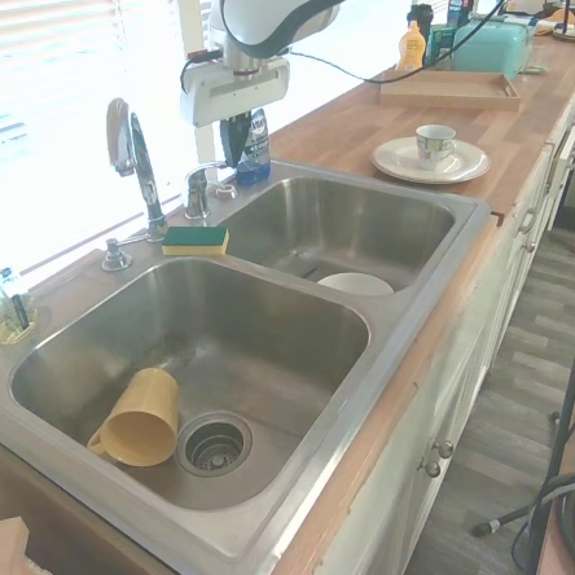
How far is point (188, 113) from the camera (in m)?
0.713
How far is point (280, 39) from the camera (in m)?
0.574
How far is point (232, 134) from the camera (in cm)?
80.1
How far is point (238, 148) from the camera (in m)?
0.829
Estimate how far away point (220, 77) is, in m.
0.714
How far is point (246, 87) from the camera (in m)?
0.763
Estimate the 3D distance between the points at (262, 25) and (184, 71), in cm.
16.2
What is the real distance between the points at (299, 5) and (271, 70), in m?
0.247
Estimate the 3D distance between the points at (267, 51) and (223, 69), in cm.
14.1
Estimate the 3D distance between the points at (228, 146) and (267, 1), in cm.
29.7
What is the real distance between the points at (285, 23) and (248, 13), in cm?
4.3
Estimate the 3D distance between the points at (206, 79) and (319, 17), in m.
0.174
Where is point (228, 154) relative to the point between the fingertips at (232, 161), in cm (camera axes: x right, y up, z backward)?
-0.4, 0.7, 1.7
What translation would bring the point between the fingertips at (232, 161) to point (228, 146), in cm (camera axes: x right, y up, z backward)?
-0.3, 1.7, 3.0
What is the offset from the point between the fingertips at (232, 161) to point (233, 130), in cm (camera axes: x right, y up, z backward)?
0.8, 3.8, 5.3
